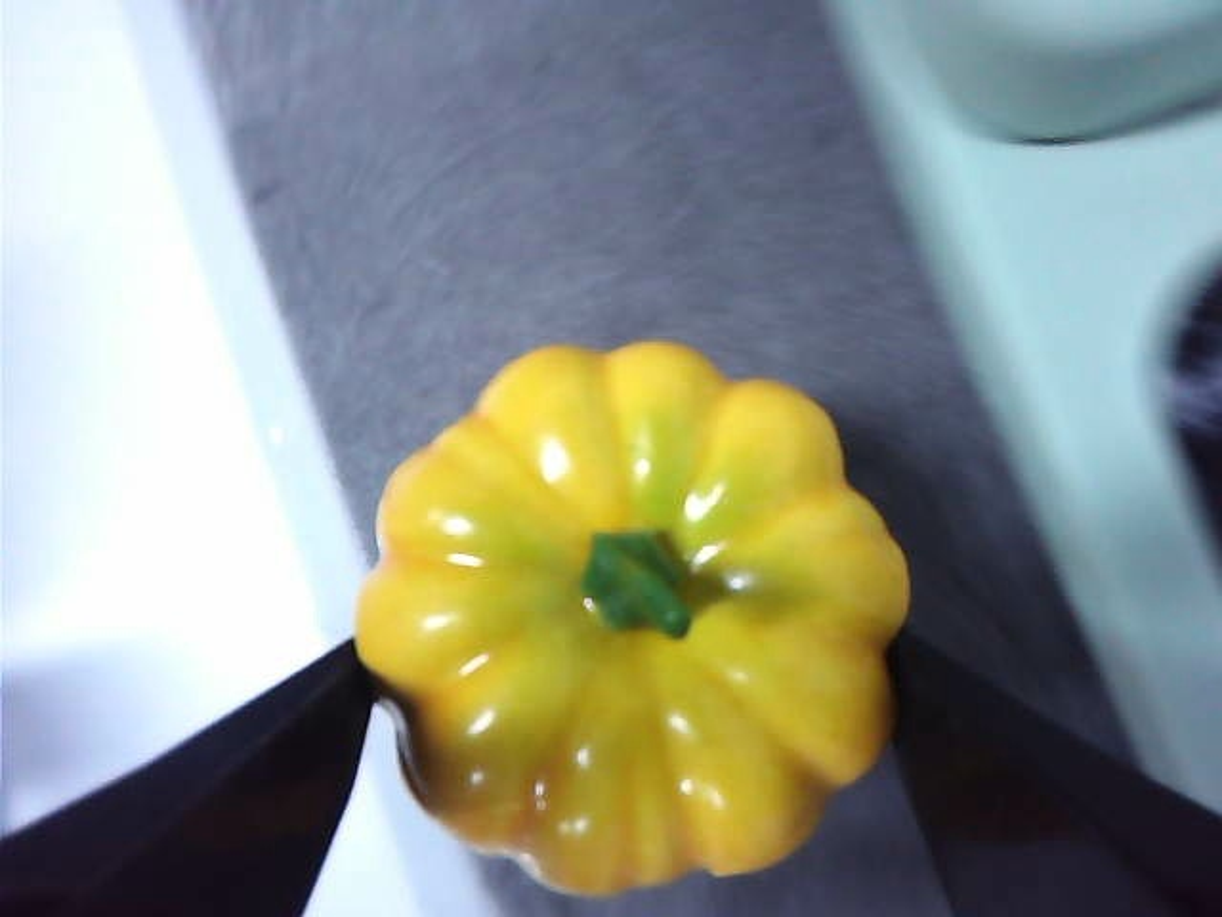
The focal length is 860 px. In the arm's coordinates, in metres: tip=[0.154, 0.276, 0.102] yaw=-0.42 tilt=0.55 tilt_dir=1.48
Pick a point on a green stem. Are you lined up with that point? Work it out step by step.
Green stem: pixel (634, 572)
Where the gripper would land: (633, 662)
Gap right in the picture ≈ 0.005 m
Gap up in the picture ≈ 0.012 m
Picture right, in the arm's axes = (cos(yaw), sin(yaw)) = (cos(-0.42), sin(-0.42)) = (0.913, -0.408)
Picture up, in the arm's axes = (-sin(yaw), cos(yaw)) = (0.408, 0.913)
Move = gap right · picture right + gap up · picture up = 0.005 · (0.913, -0.408) + 0.012 · (0.408, 0.913) = (0.009, 0.009) m
Goal = tip + move = (0.154, 0.276) + (0.009, 0.009) = (0.163, 0.285) m
Length of the move = √(0.009² + 0.009²) = 0.013 m
Lined up (within 0.02 m)? 0.013 < 0.02, so yes
